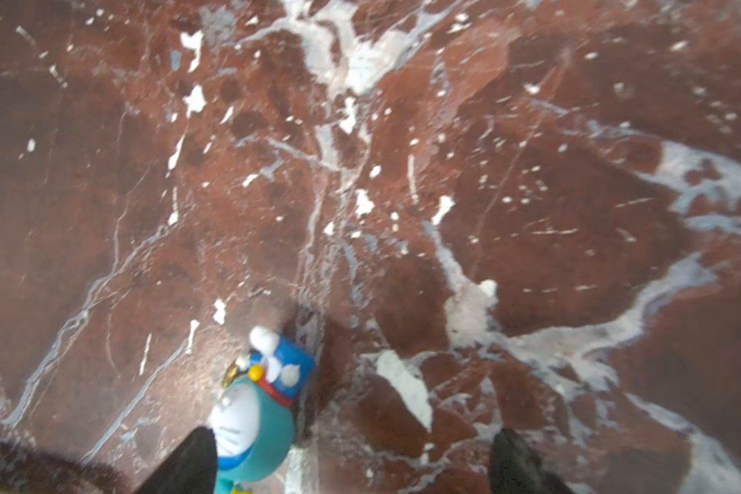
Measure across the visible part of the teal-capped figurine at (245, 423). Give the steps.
Real size ~ 2.7 cm
Opposite edges: (213, 408), (290, 445)
Size in pixels = sqrt((290 - 213)**2 + (445 - 408)**2) = 85 px
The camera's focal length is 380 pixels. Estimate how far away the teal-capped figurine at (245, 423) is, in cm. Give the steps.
Depth = focal length * real size / size in pixels = 380 * 2.7 / 85 = 12.1 cm
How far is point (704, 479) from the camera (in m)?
0.11
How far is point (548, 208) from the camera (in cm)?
12.5
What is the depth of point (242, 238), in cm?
14.6
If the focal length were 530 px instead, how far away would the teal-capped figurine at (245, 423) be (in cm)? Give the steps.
Depth = focal length * real size / size in pixels = 530 * 2.7 / 85 = 16.8 cm
